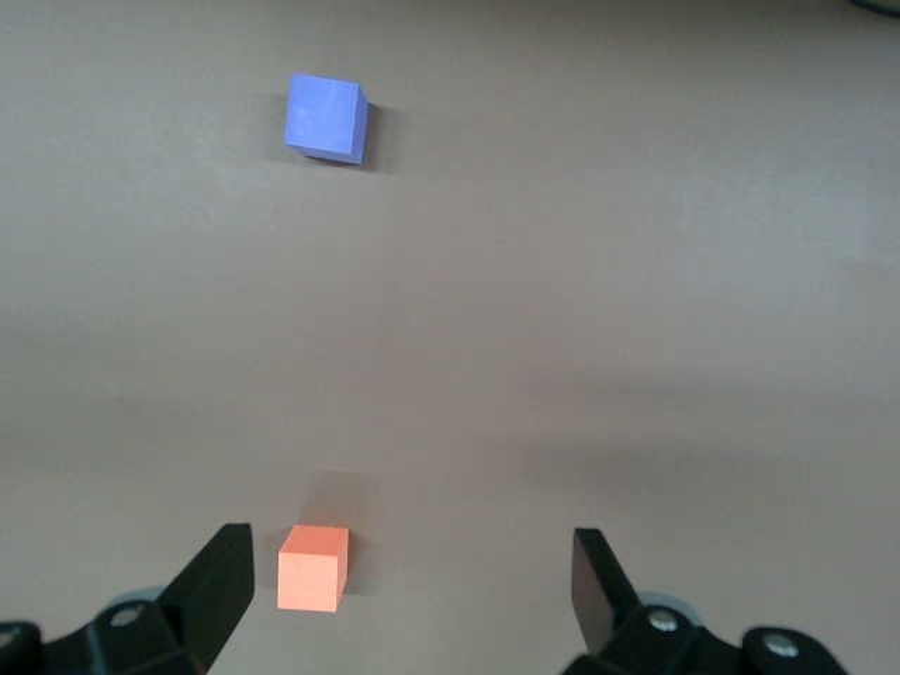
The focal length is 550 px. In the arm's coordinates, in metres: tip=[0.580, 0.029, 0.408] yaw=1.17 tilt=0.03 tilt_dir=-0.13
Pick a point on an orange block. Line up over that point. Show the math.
Orange block: at (314, 551)
Where the gripper would land: (436, 342)
Offset right in the picture: about -0.128 m
Offset up in the picture: about -0.208 m
Picture right, in the arm's axes = (cos(yaw), sin(yaw)) = (cos(1.17), sin(1.17)) = (0.390, 0.921)
Picture up, in the arm's axes = (-sin(yaw), cos(yaw)) = (-0.921, 0.390)
Move = offset right * picture right + offset up * picture up = -0.128 * (0.390, 0.921) + (-0.208) * (-0.921, 0.390) = (0.142, -0.199) m
New position = tip + move = (0.580, 0.029) + (0.142, -0.199) = (0.722, -0.170) m
Length of the move = sqrt(0.142^2 + (-0.199)^2) = 0.244 m
Lined up already (within 0.02 m)? 0.244 >= 0.02, so no
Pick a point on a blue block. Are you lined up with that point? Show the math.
Blue block: at (326, 108)
Where the gripper would land: (436, 342)
Offset right in the picture: about -0.090 m
Offset up in the picture: about 0.216 m
Picture right, in the arm's axes = (cos(yaw), sin(yaw)) = (cos(1.17), sin(1.17)) = (0.390, 0.921)
Picture up, in the arm's axes = (-sin(yaw), cos(yaw)) = (-0.921, 0.390)
Move = offset right * picture right + offset up * picture up = -0.090 * (0.390, 0.921) + 0.216 * (-0.921, 0.390) = (-0.234, 0.001) m
New position = tip + move = (0.580, 0.029) + (-0.234, 0.001) = (0.346, 0.030) m
Length of the move = sqrt((-0.234)^2 + 0.001^2) = 0.234 m
Lined up (within 0.02 m)? 0.234 >= 0.02, so no
